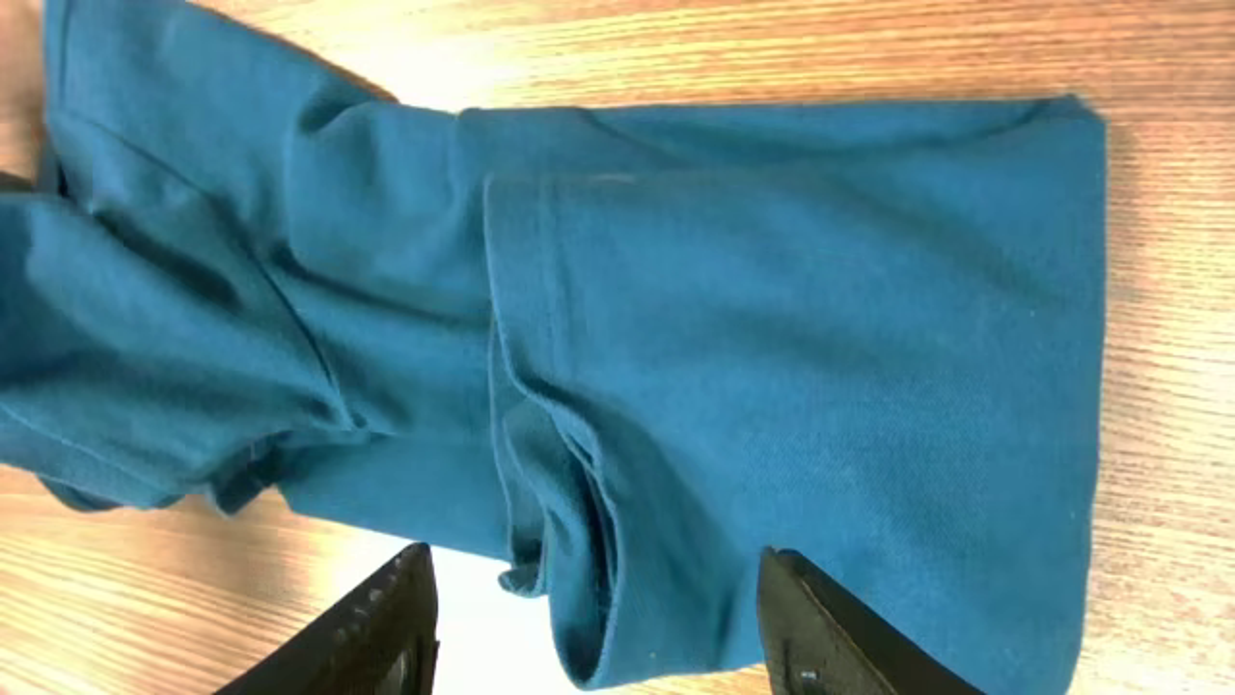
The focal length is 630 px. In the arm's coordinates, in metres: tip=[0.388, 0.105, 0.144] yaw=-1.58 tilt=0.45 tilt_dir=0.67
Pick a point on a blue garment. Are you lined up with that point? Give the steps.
Blue garment: at (610, 346)
Going straight down, the gripper lands at: (711, 429)
Gap right in the picture ≈ -0.032 m
Gap up in the picture ≈ 0.026 m
Picture right, in the arm's axes = (cos(yaw), sin(yaw)) = (cos(-1.58), sin(-1.58)) = (-0.009, -1.000)
Picture up, in the arm's axes = (-sin(yaw), cos(yaw)) = (1.000, -0.009)
Move = gap right · picture right + gap up · picture up = -0.032 · (-0.009, -1.000) + 0.026 · (1.000, -0.009) = (0.026, 0.032) m
Goal = tip + move = (0.388, 0.105) + (0.026, 0.032) = (0.414, 0.137) m
Length of the move = √(0.026² + 0.032²) = 0.041 m
Lined up (within 0.02 m)? 0.041 ≥ 0.02, so no
